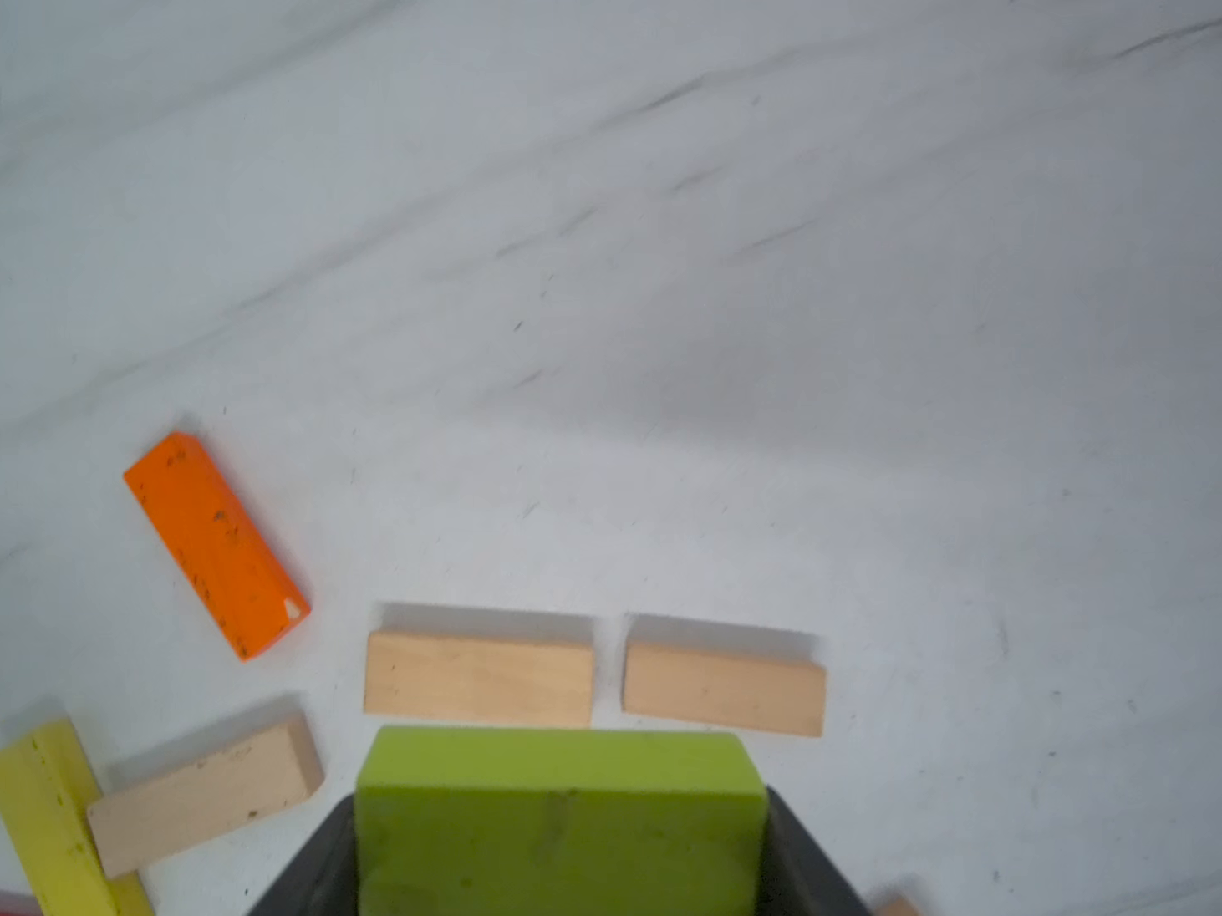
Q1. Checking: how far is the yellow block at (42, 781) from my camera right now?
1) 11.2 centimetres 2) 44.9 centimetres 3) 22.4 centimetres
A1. 3)

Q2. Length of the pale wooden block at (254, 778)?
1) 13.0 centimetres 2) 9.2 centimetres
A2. 2)

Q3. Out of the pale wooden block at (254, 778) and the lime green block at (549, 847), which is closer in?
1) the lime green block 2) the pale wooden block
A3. 1)

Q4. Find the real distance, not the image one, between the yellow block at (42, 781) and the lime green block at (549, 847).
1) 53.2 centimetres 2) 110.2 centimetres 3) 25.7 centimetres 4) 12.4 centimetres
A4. 3)

